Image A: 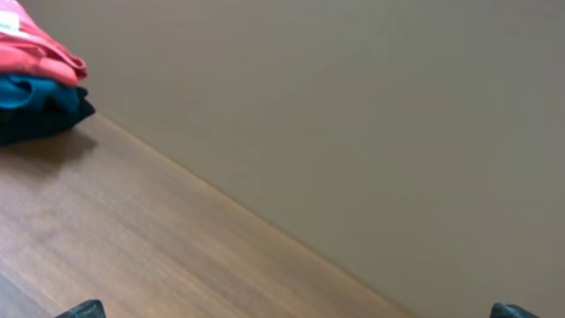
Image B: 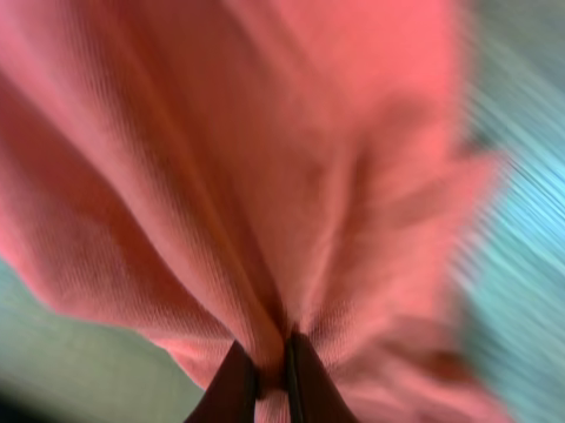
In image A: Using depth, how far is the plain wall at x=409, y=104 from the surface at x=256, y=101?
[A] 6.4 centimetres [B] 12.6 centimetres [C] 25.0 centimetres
[C]
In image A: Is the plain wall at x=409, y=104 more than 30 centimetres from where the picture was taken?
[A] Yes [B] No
[A]
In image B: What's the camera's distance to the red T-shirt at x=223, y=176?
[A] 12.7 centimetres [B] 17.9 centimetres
[A]
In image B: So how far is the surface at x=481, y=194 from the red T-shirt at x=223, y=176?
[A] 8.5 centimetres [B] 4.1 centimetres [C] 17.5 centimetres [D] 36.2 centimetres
[A]
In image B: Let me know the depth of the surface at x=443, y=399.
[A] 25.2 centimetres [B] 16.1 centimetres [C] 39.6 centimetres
[B]
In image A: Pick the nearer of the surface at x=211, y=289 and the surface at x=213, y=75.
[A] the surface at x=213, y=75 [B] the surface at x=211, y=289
[B]
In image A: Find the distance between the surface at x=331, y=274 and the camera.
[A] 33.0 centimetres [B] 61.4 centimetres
[B]
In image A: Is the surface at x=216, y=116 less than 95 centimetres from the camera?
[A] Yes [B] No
[A]
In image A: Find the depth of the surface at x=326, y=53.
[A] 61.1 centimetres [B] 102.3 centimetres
[A]
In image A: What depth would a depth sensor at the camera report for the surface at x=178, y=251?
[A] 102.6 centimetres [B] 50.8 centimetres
[B]
